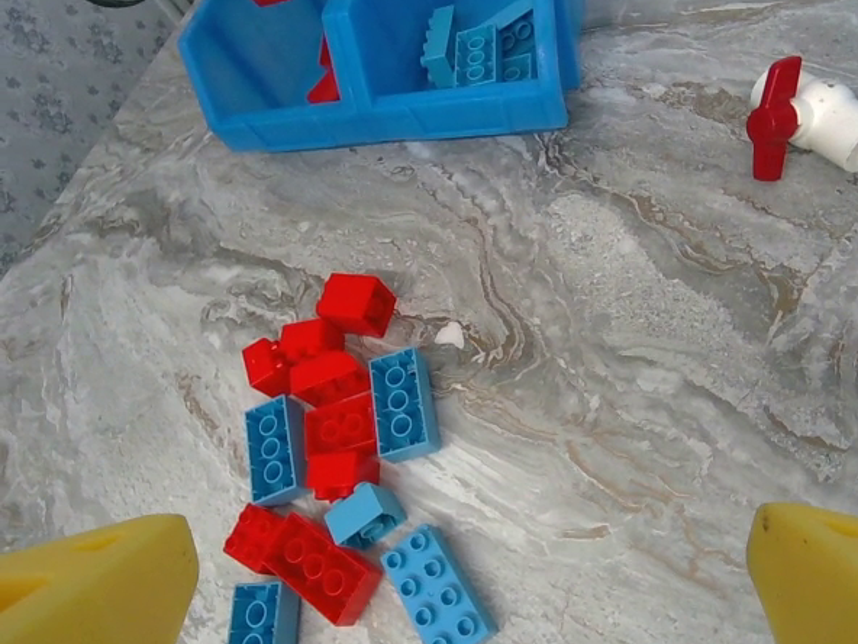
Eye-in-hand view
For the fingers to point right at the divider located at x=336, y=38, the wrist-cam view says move up.
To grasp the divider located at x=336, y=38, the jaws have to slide left.
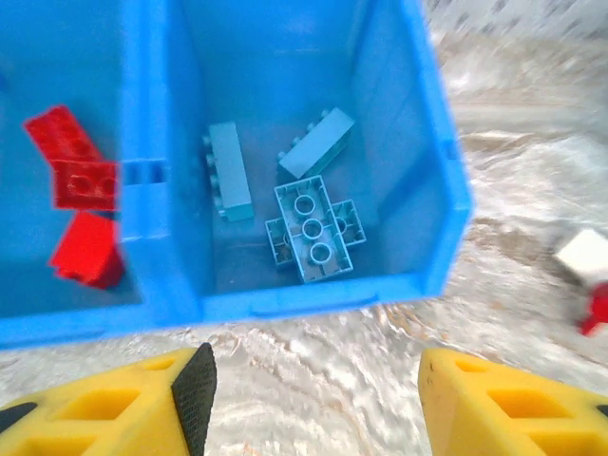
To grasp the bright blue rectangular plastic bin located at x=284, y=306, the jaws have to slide left.
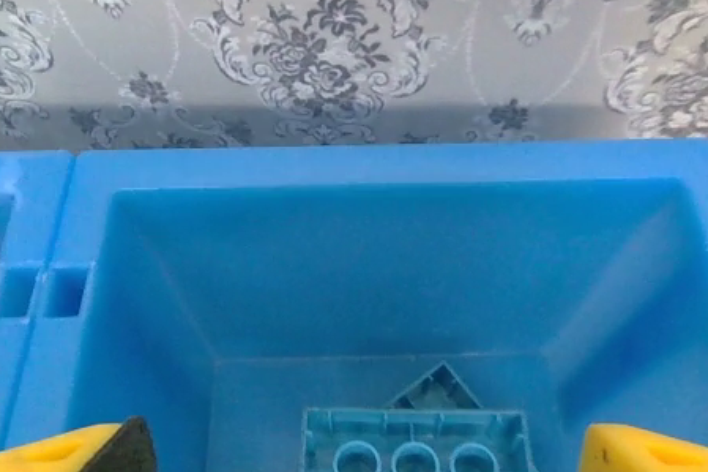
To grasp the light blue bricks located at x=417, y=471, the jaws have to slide right.
